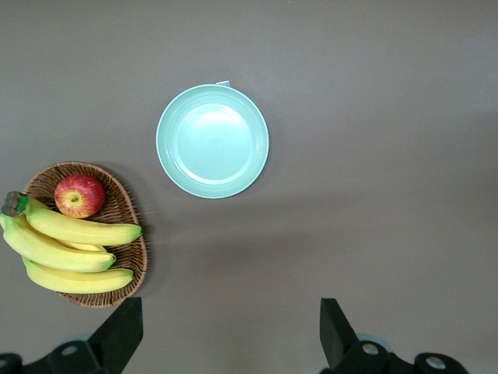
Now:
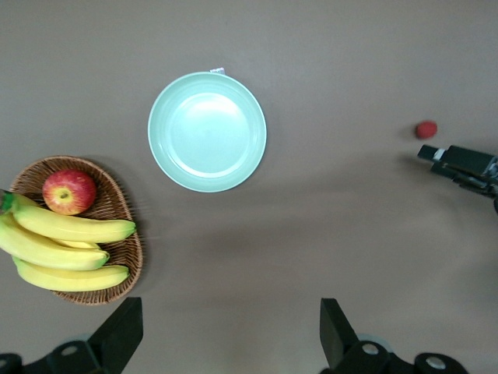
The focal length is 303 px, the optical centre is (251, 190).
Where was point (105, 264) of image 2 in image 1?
[111, 267]
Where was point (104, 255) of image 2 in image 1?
[111, 257]
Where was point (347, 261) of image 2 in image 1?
[346, 267]
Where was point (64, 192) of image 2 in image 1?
[74, 196]
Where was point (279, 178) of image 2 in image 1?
[281, 185]
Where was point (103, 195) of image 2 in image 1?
[111, 200]
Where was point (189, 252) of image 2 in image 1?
[192, 256]
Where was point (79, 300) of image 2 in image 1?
[84, 302]
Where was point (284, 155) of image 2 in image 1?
[285, 164]
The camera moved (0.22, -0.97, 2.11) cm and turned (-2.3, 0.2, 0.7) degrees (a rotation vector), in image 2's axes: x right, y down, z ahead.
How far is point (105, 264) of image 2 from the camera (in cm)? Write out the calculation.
In image 1: (111, 267)
Lens distortion: small
Corrected for the turn = (111, 267) rotated by (2.3, -0.2, -0.7) degrees = (112, 256)
Shift in y = 256 - 264 = -8 px, too small to triangulate
Estimated depth ≈ 55.5 cm
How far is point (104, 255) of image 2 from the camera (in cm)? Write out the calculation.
In image 1: (111, 257)
Lens distortion: small
Corrected for the turn = (111, 257) rotated by (2.3, -0.2, -0.7) degrees = (112, 246)
Shift in y = 246 - 255 = -9 px, too small to triangulate
Estimated depth ≈ 49.9 cm
